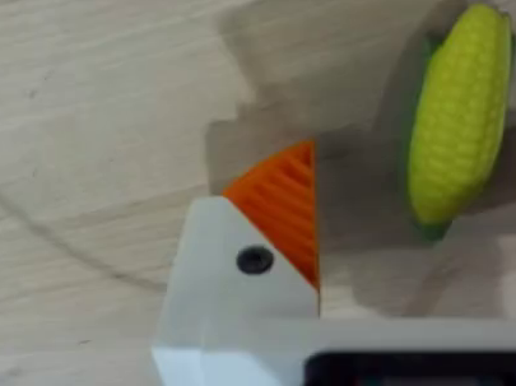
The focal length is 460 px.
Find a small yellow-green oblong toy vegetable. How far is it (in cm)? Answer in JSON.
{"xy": [456, 131], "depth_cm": 16.0}
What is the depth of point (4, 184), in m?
0.201
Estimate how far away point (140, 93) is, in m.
0.192
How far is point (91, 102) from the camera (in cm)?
18.9
